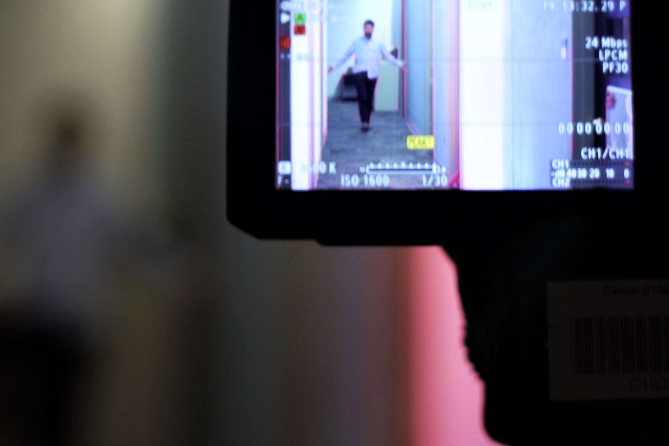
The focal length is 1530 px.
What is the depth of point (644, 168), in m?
0.32
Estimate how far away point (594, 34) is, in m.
0.32
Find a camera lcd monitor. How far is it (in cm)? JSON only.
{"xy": [452, 92], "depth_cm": 31.9}
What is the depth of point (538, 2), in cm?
32.1
